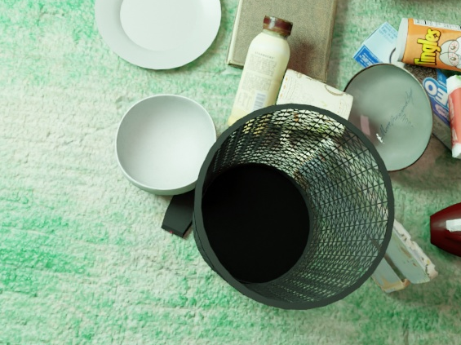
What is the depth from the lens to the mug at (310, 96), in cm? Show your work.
Opposite edges: (281, 86), (352, 101)
True size across the view ≈ 10.1 cm
Size in the image = √((352 - 281)² + (101 - 86)²) = 73 px
Focal length ≈ 750 px
Distance from the camera = focal length × true size / size in the image = 750 × 10.1 / 73 = 103.8 cm
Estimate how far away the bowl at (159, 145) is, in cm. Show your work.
Opposite edges: (165, 94), (165, 195)
True size across the view ≈ 13.3 cm
Size in the image = 195 - 94 = 101 px
Distance from the camera = focal length × true size / size in the image = 750 × 13.3 / 101 = 98.8 cm
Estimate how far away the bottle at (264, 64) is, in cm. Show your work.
Opposite edges: (267, 16), (238, 120)
True size across the view ≈ 14.7 cm
Size in the image = √((267 - 238)² + (120 - 16)²) = 108 px
Distance from the camera = focal length × true size / size in the image = 750 × 14.7 / 108 = 102.1 cm
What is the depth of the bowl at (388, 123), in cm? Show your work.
Opposite edges: (360, 70), (424, 152)
True size across the view ≈ 14.6 cm
Size in the image = √((424 - 360)² + (152 - 70)²) = 104 px
Distance from the camera = focal length × true size / size in the image = 750 × 14.6 / 104 = 105.3 cm
